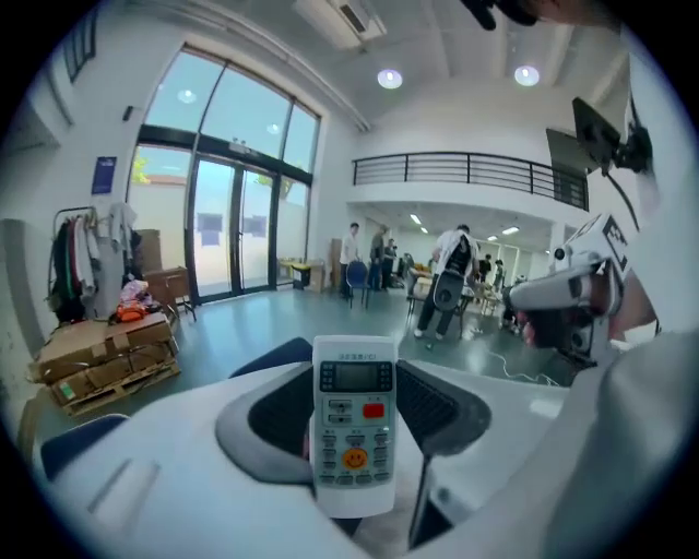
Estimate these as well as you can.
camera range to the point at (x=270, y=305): 2.58 m
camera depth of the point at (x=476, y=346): 1.91 m
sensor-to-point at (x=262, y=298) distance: 2.77 m
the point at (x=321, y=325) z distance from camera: 2.20 m
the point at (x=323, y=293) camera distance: 3.52 m
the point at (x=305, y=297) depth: 3.12 m
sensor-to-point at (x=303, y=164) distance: 3.09 m
